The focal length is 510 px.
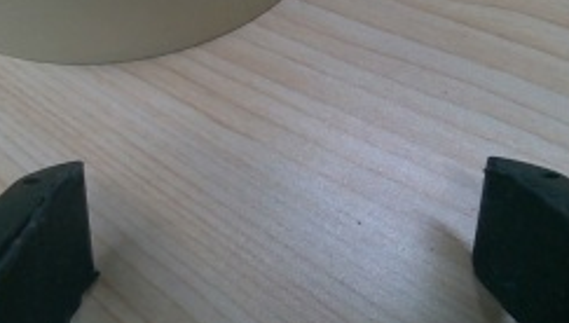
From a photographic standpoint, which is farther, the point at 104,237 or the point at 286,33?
the point at 286,33

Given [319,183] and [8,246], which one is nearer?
[8,246]

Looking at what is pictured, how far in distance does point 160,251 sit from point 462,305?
0.198 feet

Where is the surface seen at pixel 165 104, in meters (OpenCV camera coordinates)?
(-0.029, -0.014, 0.119)

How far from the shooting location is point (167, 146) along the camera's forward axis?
11.4cm

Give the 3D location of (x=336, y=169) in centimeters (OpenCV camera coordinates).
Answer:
(1.1, 0.2, 11.4)

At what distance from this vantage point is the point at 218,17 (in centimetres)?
12.3

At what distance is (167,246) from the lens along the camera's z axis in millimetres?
103

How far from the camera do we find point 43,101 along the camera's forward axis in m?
0.117

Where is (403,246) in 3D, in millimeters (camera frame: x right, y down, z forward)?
(24, 17, 107)

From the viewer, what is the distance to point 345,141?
0.118 m

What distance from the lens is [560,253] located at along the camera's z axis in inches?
2.86

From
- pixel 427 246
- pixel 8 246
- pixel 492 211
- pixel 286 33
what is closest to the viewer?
pixel 8 246

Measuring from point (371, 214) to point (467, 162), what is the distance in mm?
26

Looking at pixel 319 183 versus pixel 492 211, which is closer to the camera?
pixel 492 211

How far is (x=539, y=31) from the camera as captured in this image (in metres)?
0.138

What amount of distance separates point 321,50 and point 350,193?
0.130ft

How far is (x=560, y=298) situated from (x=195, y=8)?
0.298 ft

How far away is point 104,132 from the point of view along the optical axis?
4.50 inches

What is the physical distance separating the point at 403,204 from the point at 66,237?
6.9cm

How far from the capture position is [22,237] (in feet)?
0.204

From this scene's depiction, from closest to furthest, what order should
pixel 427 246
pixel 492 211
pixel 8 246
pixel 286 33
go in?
1. pixel 8 246
2. pixel 492 211
3. pixel 427 246
4. pixel 286 33

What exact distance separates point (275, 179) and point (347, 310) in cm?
3.1
